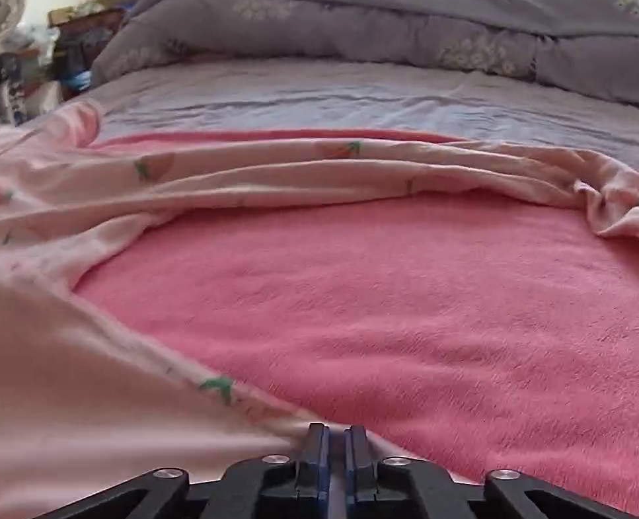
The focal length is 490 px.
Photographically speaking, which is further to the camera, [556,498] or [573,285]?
[573,285]

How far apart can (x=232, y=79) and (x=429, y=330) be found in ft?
2.398

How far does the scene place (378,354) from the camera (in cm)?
19.3

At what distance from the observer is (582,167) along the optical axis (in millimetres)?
351

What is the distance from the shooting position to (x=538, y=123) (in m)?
0.544

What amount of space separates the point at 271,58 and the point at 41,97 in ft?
3.854

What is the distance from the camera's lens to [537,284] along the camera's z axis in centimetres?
24.0

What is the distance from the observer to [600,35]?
27.81 inches

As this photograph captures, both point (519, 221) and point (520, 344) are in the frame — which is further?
point (519, 221)

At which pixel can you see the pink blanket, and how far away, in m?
(464, 329), 0.206 m

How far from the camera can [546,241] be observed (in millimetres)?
286

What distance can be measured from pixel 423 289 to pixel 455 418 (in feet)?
0.280

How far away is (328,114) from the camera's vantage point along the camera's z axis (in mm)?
572

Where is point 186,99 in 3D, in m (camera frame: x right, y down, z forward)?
(-0.201, -0.246, 0.710)

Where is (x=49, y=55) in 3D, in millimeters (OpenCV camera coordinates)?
(-1077, -848, 1659)

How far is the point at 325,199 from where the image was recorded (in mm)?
326

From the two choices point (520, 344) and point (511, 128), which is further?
point (511, 128)

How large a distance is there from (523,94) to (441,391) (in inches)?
25.51
